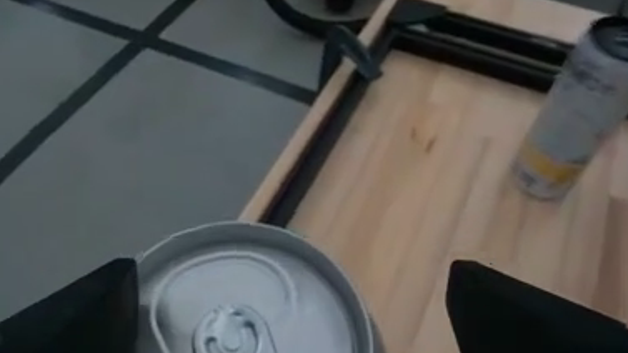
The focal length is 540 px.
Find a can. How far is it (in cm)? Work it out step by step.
Position in the image: (610, 69)
Endpoints: (553, 86), (616, 128)
Size in the image = √((616 − 553)² + (128 − 86)²) = 76 px
Physical size ≈ 5.6 cm
Distance = focal length × physical size / size in the image = 540 × 5.6 / 76 = 39.8 cm
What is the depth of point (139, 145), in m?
1.703
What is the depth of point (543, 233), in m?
0.465
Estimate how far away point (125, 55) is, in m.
1.979
